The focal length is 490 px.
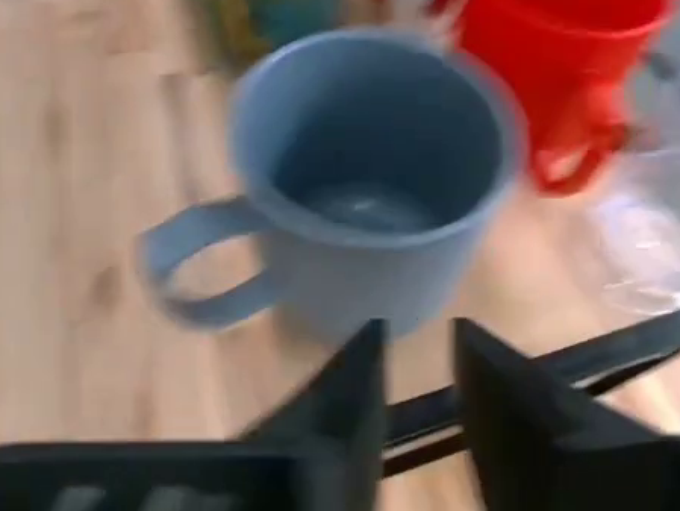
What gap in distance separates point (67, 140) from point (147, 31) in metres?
0.157

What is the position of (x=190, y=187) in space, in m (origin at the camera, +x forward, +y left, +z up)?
(0.419, 0.124, 0.057)

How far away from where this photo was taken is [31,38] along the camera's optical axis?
50.8 centimetres

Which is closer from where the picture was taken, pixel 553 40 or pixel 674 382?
pixel 553 40

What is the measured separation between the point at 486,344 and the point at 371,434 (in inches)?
1.27

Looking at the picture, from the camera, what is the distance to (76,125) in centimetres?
45.1

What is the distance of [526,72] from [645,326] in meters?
0.112

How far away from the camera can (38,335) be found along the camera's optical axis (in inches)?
13.99

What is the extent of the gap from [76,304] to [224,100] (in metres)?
0.223

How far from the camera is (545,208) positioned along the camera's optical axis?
0.418 meters

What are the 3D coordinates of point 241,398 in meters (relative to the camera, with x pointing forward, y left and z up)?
(0.338, 0.066, -0.096)

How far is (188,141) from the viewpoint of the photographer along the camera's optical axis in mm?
444

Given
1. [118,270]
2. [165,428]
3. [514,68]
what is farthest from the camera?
[118,270]

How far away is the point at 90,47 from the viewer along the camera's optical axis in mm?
503

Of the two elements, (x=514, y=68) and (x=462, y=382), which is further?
(x=514, y=68)

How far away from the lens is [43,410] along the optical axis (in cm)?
33.2

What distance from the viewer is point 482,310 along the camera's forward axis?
37.2 cm
